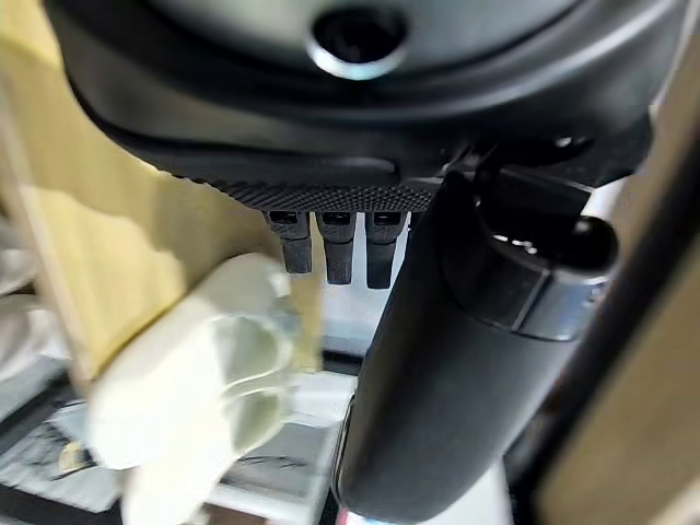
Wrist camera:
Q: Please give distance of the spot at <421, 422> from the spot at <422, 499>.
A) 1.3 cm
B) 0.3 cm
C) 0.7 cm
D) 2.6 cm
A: D) 2.6 cm
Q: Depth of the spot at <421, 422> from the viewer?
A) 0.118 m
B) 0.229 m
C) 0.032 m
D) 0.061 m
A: D) 0.061 m
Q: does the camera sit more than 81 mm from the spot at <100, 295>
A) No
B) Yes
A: B) Yes
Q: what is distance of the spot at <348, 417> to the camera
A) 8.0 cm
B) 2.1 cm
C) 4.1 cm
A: A) 8.0 cm
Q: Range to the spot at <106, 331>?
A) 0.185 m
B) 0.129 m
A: A) 0.185 m
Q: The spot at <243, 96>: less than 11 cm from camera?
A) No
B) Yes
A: B) Yes
